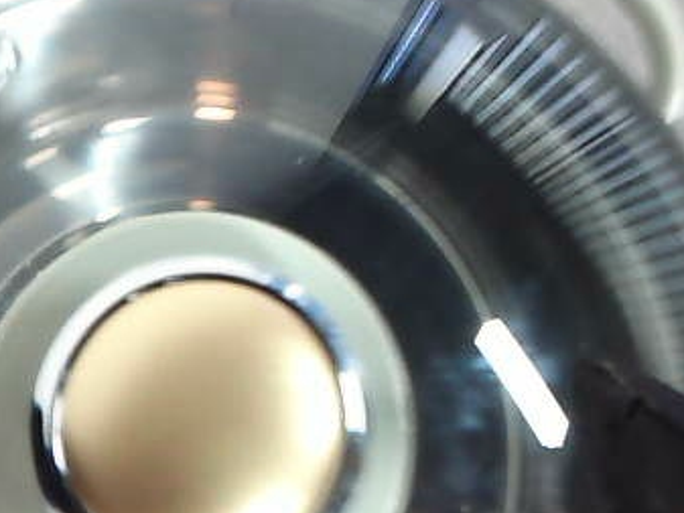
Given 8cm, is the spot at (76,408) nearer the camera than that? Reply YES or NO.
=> NO
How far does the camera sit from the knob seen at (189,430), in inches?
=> 5.1in
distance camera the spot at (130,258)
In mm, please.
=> 139mm
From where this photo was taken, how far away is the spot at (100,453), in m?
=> 0.127m
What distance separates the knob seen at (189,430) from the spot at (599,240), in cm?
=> 12.1cm
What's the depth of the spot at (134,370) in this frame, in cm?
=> 13.0cm
